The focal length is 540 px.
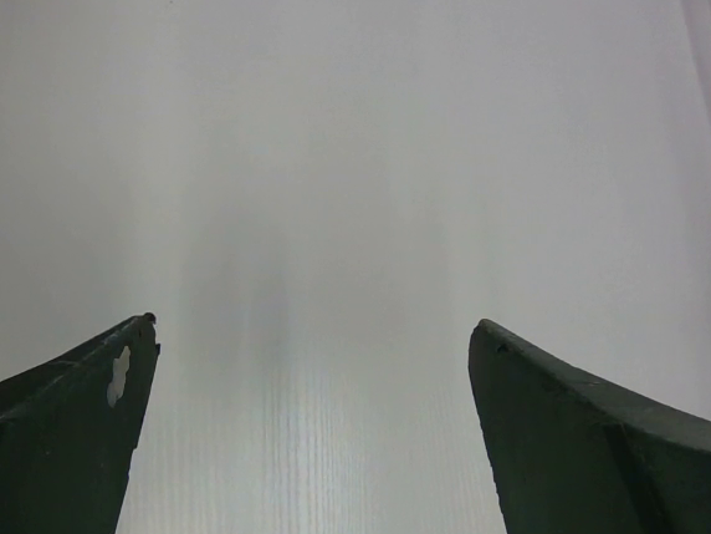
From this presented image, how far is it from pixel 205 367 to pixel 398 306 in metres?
0.127

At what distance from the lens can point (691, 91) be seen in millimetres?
554

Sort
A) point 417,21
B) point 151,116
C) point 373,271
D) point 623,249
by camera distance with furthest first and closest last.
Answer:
1. point 623,249
2. point 417,21
3. point 373,271
4. point 151,116

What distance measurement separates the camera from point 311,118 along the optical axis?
1.133 feet

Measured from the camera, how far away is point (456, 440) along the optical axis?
1.130 feet

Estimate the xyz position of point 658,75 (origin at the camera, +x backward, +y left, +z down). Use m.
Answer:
(-0.533, -0.286, -0.182)

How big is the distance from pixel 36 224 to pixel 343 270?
173 millimetres

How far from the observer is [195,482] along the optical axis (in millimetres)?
268

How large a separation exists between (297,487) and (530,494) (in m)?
0.208

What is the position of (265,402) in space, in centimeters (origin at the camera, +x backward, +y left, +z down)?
(-29.3, 5.0, 7.5)

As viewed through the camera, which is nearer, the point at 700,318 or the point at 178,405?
the point at 178,405

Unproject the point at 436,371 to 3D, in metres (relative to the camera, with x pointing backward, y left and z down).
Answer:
(-0.349, -0.051, 0.067)

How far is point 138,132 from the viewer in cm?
29.1

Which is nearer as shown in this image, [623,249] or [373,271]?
[373,271]

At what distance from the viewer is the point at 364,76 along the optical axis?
37.2 centimetres

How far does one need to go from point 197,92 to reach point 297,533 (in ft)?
0.841

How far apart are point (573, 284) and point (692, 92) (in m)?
0.281

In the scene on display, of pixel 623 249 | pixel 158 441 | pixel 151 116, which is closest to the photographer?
pixel 158 441

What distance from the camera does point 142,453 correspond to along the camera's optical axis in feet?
0.850

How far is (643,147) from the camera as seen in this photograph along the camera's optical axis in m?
0.497

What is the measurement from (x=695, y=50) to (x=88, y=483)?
67.0cm

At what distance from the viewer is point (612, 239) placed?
0.451 m

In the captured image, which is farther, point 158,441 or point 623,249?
point 623,249
